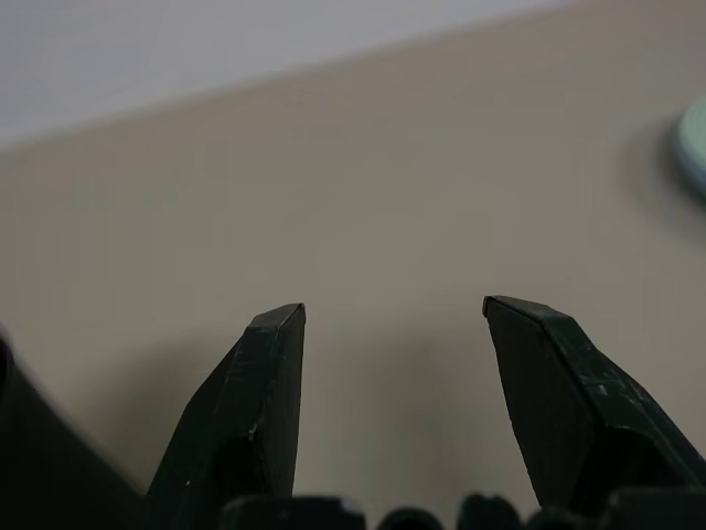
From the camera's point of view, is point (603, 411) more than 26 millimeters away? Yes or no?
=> yes
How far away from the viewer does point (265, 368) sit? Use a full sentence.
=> The camera is separated from point (265, 368) by 68 millimeters.
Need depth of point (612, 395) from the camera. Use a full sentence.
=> The scene depth at point (612, 395) is 64 millimeters.
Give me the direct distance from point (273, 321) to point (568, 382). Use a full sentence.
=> Taking depth into account, point (273, 321) and point (568, 382) are 51 millimeters apart.
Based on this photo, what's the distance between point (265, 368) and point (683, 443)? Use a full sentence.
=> Point (265, 368) and point (683, 443) sit about 61 millimeters from each other.
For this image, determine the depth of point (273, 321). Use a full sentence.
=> Point (273, 321) has a depth from the camera of 82 millimeters.
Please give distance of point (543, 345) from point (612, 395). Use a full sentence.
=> The real-world distance between point (543, 345) and point (612, 395) is approximately 14 millimeters.
